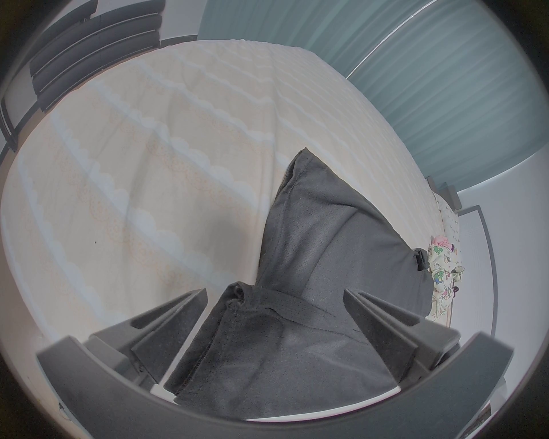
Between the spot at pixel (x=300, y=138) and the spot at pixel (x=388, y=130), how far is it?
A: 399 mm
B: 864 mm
B
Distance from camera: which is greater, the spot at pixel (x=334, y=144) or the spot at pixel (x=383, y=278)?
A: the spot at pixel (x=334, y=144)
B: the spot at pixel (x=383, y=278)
A
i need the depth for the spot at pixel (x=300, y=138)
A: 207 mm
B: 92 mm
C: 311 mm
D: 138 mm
A
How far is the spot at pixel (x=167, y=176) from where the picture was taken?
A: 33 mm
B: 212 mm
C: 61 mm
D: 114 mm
D
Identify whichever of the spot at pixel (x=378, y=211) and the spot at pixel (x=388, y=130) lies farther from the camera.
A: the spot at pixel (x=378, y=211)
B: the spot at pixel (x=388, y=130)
B
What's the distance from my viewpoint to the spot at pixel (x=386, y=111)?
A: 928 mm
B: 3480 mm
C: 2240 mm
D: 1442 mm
A
